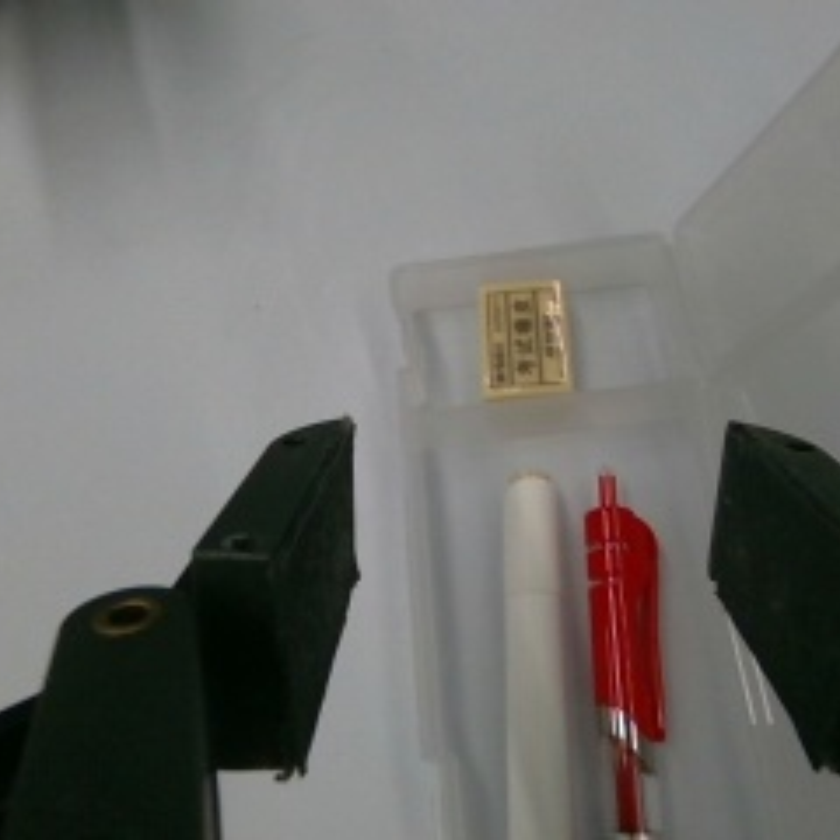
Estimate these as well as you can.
Q: What is the distance between the camera and the white stick?
Options: 33.2 cm | 17.6 cm
A: 17.6 cm
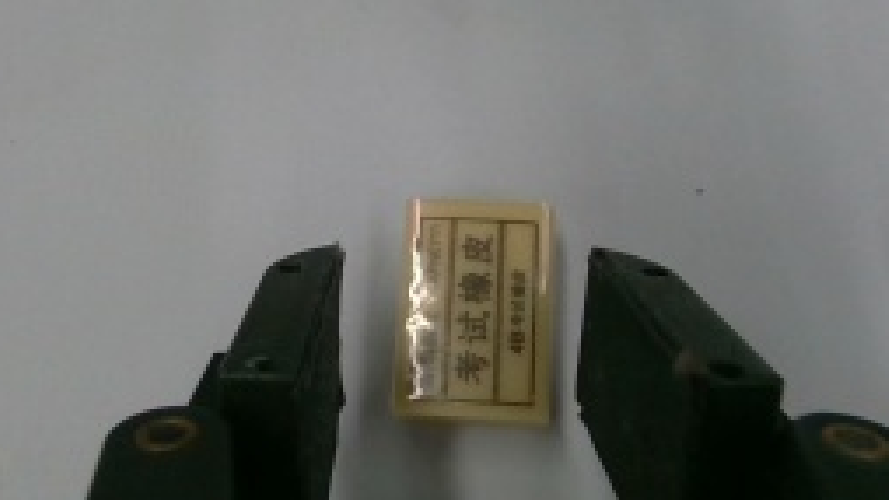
Q: What is the distance between the camera and the small eraser seen at column 474, row 351?
Options: 16.5 cm | 11.0 cm | 7.3 cm
A: 11.0 cm
